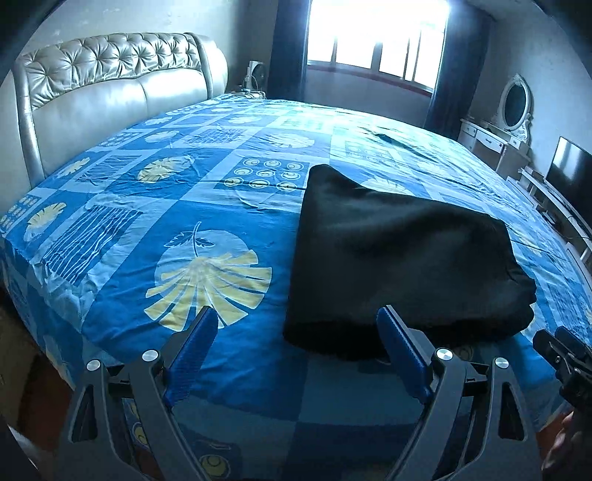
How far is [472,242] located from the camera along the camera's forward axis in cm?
21.0

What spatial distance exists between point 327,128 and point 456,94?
9.551 feet

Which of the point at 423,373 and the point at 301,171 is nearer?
the point at 423,373

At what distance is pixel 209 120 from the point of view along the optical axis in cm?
76.3

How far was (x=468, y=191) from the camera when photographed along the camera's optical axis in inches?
19.12

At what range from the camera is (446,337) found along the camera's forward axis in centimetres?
14.3

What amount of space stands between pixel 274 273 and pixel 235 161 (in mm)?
330

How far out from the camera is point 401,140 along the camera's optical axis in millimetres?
770

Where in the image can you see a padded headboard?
(110, 96)

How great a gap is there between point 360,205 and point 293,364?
0.18 m

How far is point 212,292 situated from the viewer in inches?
7.23

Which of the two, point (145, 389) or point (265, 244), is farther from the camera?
point (265, 244)

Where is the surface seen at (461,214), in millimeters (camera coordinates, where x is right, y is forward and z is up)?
(215, 234, 40)

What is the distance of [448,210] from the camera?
23.7cm

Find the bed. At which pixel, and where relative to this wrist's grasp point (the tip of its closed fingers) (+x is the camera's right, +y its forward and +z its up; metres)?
[207, 236], offset (-0.104, 0.115, 0.044)

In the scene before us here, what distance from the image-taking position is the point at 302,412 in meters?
0.12

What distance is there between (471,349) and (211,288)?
25.1 centimetres

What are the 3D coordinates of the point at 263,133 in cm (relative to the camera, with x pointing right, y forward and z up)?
(-10.2, 61.8, 33.8)

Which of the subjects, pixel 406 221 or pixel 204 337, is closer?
pixel 204 337

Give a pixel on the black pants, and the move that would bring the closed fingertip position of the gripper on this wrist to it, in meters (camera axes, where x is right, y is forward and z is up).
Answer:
(400,259), offset (0.094, 0.058, 0.022)
